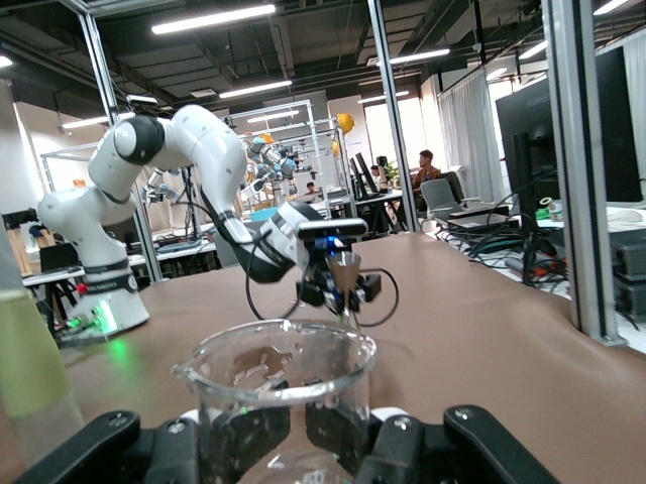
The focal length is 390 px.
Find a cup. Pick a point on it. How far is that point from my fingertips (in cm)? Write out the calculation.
Where the fingertips would meet: at (299, 385), depth ≈ 16.4 cm
Cup: at (304, 392), depth ≈ 9.6 cm
Forward = object depth - fingertip depth = 9.6 - 16.4 = -6.8 cm
Right of the fingertips ≈ 0.6 cm
Down from the fingertips ≈ -2.3 cm
Total distance = sqrt(forward^2 + right^2 + down^2) = sqrt((-6.8)^2 + 0.6^2 + (-2.3)^2) = 7.2 cm
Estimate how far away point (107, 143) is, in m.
0.86
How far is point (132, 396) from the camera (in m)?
0.67
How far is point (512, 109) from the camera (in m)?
1.17
